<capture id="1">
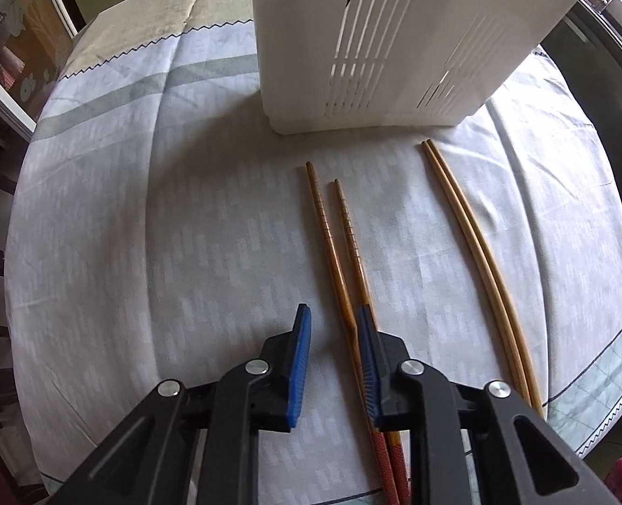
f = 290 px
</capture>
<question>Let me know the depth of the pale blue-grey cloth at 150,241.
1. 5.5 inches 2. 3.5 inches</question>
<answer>1</answer>
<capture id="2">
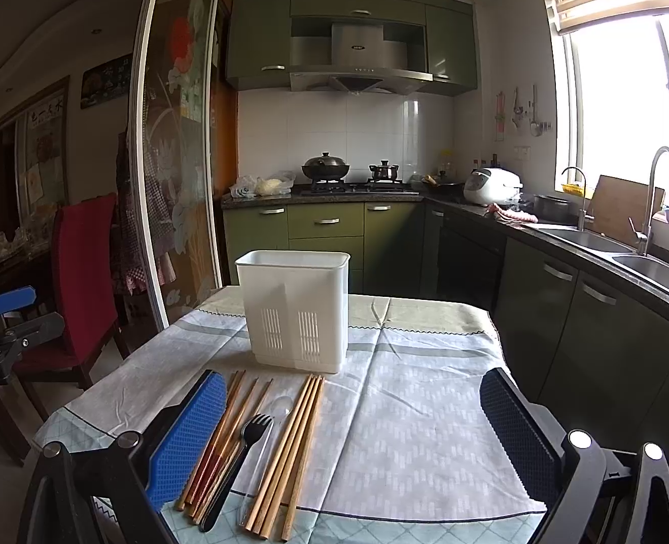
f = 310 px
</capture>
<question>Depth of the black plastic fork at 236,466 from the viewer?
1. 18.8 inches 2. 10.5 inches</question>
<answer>2</answer>
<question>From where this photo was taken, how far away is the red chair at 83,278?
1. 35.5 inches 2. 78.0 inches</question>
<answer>1</answer>
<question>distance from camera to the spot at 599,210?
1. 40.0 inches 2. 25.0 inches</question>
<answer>1</answer>
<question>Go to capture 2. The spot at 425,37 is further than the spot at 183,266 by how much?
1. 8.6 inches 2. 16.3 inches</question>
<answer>2</answer>
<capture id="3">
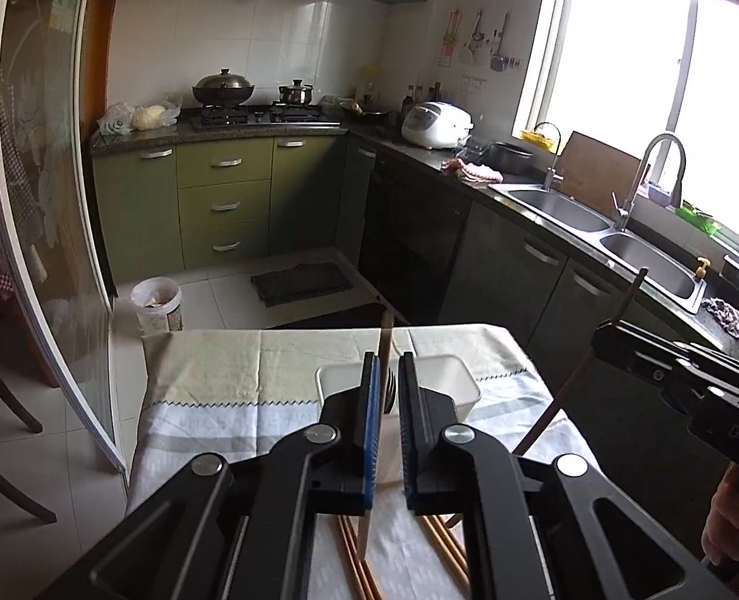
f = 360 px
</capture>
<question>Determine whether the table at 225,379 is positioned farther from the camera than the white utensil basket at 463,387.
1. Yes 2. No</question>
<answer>1</answer>
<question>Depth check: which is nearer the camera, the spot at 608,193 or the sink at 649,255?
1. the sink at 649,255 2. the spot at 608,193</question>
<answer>1</answer>
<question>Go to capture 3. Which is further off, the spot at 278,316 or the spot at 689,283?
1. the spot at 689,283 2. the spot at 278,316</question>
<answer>2</answer>
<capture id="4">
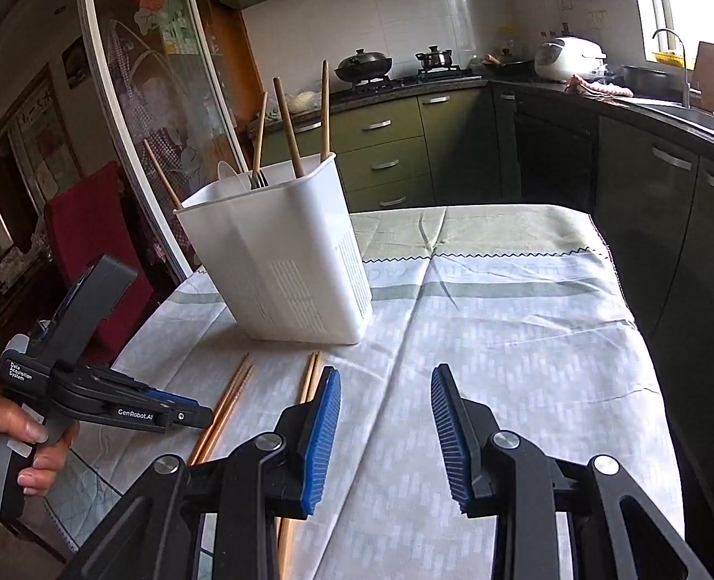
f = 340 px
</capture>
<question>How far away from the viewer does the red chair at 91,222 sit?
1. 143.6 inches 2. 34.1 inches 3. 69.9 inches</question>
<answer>2</answer>
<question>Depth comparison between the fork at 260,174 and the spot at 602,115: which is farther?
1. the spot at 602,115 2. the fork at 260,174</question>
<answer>1</answer>
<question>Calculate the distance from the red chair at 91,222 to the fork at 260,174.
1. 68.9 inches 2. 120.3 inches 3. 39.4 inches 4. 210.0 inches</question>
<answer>3</answer>
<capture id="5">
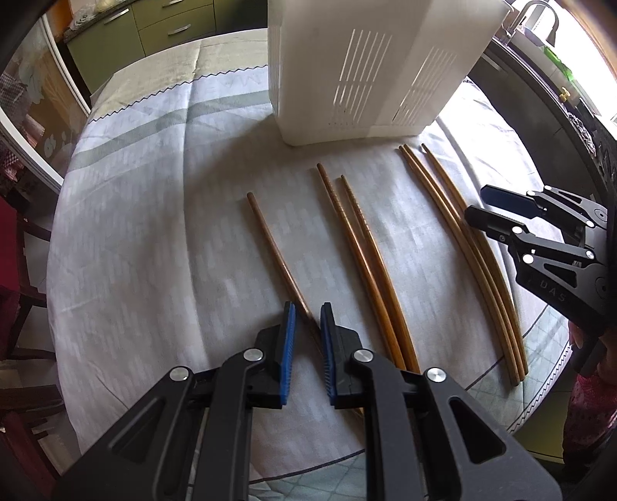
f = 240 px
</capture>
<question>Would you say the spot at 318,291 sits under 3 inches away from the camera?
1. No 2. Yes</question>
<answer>1</answer>
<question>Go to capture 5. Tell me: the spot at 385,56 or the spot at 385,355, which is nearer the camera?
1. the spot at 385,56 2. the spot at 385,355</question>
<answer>1</answer>
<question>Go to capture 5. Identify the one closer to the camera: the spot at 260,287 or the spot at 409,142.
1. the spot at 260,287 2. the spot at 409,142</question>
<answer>1</answer>
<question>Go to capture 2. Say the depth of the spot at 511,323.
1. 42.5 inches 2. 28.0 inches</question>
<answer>1</answer>
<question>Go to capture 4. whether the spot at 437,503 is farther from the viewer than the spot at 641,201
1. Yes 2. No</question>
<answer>2</answer>
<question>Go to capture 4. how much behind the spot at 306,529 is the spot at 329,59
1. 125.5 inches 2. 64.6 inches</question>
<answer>2</answer>
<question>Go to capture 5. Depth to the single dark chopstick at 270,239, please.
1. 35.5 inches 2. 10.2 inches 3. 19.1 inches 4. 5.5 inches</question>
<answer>4</answer>
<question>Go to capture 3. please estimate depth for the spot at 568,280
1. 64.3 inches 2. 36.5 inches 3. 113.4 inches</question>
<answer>2</answer>
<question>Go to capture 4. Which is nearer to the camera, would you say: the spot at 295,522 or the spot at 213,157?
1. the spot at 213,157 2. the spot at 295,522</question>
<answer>2</answer>
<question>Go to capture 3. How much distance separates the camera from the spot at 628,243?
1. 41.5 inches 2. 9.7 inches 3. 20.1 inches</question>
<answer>1</answer>
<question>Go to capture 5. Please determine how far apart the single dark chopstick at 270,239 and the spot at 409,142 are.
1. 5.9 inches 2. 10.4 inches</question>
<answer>1</answer>
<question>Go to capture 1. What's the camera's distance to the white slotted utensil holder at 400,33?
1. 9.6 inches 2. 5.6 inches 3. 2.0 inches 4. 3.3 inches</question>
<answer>4</answer>
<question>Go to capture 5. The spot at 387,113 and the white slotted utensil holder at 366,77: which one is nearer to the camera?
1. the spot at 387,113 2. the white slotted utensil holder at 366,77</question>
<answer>2</answer>
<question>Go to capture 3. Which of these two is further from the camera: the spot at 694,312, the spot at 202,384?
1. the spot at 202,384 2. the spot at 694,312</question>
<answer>2</answer>
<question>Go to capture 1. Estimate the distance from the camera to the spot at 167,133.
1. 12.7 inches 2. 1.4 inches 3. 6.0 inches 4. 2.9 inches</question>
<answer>3</answer>
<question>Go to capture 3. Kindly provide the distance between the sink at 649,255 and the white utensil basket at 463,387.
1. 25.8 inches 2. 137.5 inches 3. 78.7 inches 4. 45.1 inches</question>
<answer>4</answer>
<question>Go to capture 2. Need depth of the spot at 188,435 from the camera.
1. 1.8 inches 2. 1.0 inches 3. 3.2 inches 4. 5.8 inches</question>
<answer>3</answer>
